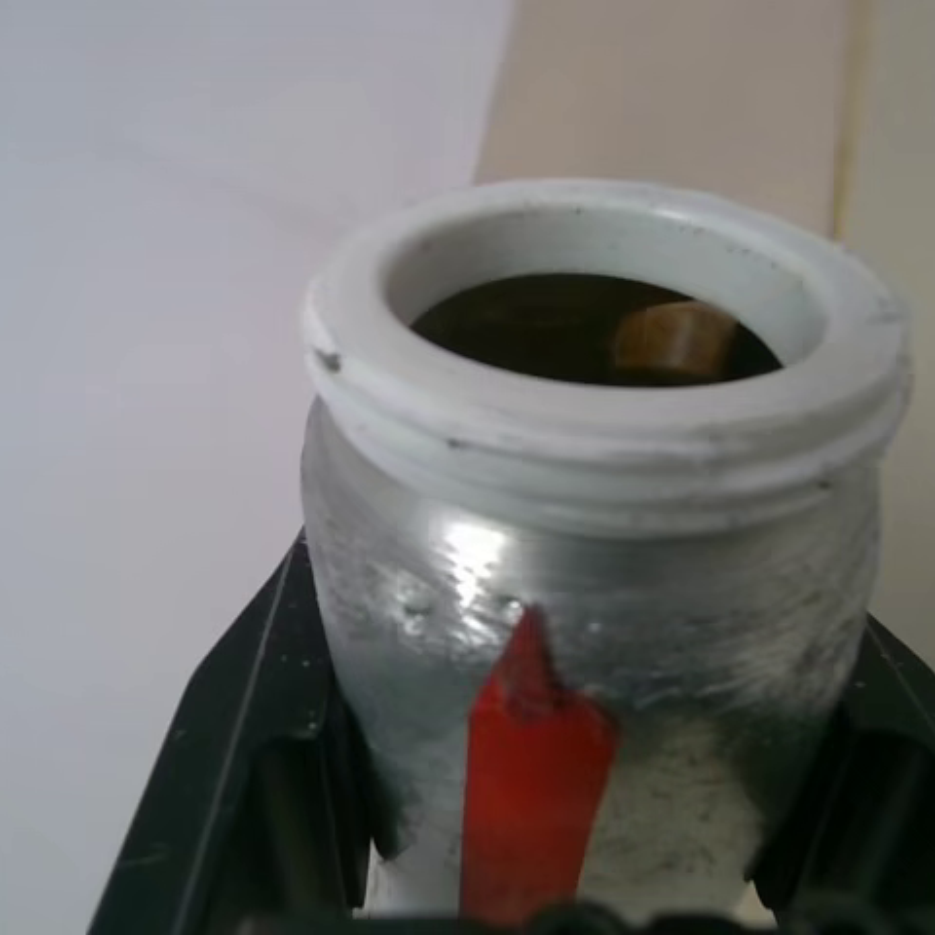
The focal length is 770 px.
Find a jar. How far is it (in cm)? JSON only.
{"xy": [686, 530], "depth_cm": 5.2}
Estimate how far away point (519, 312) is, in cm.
6.8
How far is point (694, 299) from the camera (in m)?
0.065
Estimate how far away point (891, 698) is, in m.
0.063
